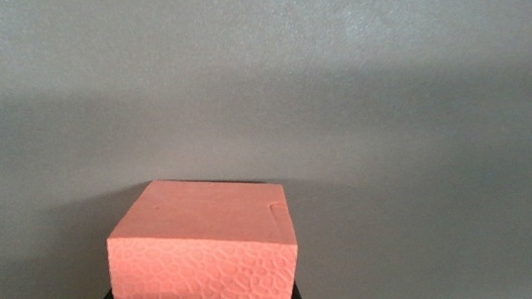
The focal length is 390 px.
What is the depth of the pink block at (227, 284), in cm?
12.1
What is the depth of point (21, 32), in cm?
15.2
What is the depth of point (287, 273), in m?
0.12
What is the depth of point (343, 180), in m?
0.19
